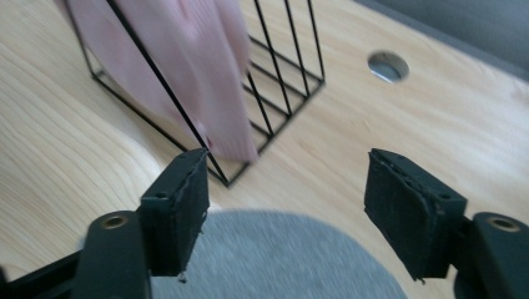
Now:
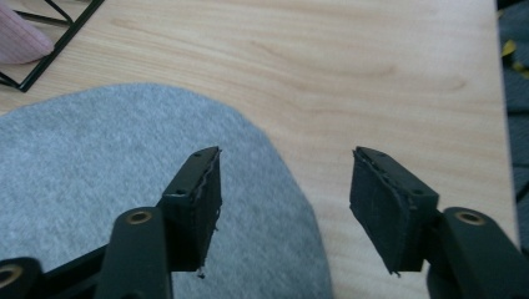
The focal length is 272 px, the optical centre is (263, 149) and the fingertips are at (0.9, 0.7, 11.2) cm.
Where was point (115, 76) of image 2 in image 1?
[299, 201]
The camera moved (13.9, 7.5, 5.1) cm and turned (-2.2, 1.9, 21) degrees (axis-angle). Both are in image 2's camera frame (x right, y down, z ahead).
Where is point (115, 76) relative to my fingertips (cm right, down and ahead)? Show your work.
Same point in image 1: (299, 201)
Lens distortion: small
Corrected for the turn = (299, 201) rotated by (2.2, -1.9, -21) degrees = (304, 176)
Parallax in x = 304 - 115 = 189 px
Pixels from centre = 304 - 263 = 41 px
Depth = (focal length * move right - pixels from centre * move ahead) / parallax = (272 * 13.9 - 41 * 5.1) / 189 = (3780.8 - 209.1) / 189 = 3571.7 / 189 = 18.9 cm
Right of the camera = (x - centre x) * depth / focal length = (115 - 263) * 18.9 / 272 = -10.3 cm
Down from the camera = (y - centre y) * depth / focal length = (76 - 149) * 18.9 / 272 = -5.1 cm
Offset = (right, down, depth) - fingertips = (-10.3, -5.1, 18.9) - (0.9, 0.7, 11.2) = (-11.2, -5.8, 7.7) cm
Between the fingers? no
